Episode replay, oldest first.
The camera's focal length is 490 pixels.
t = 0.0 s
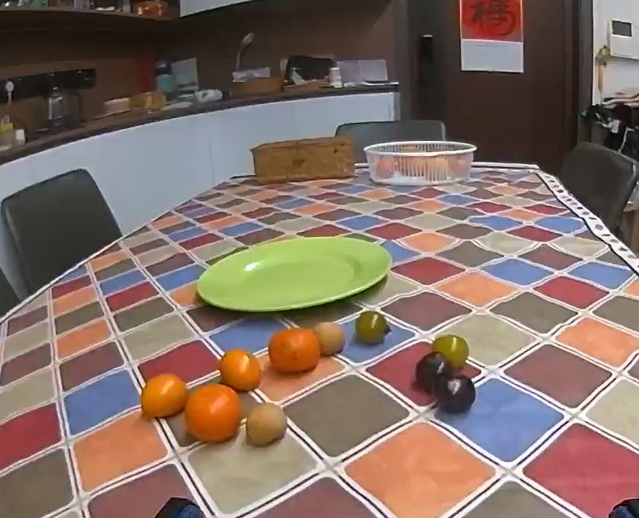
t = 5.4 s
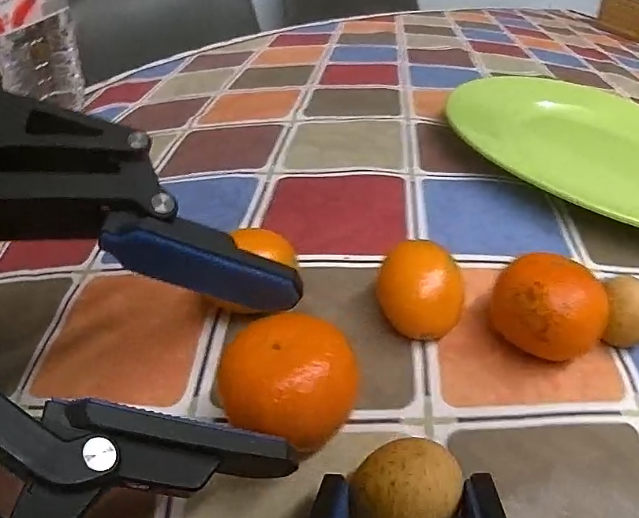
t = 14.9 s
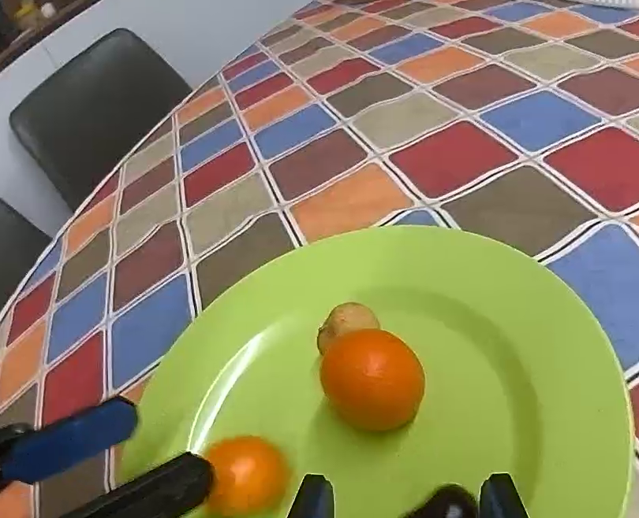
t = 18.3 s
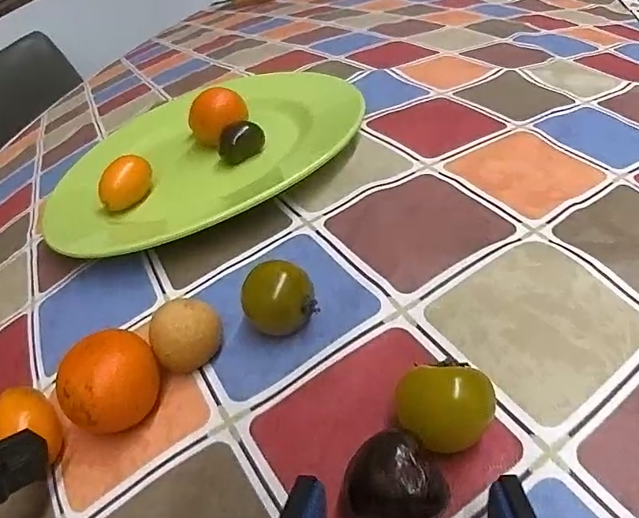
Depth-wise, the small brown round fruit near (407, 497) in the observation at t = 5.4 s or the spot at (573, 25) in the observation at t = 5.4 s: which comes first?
The small brown round fruit near (407, 497) in the observation at t = 5.4 s.
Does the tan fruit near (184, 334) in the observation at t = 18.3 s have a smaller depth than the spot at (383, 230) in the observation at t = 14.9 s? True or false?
True.
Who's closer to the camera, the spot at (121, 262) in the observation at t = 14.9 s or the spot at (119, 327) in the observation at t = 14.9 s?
The spot at (119, 327) in the observation at t = 14.9 s.
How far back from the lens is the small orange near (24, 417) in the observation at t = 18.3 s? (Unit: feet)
0.5 feet.
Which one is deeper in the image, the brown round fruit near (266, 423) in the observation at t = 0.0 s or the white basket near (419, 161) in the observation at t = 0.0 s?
The white basket.
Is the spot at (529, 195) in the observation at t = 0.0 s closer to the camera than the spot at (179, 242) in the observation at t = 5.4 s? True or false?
False.
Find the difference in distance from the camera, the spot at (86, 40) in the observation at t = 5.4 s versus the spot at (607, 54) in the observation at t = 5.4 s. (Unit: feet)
0.6 feet.
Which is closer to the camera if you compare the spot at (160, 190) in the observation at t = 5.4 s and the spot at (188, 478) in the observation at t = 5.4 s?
The spot at (188, 478) in the observation at t = 5.4 s.
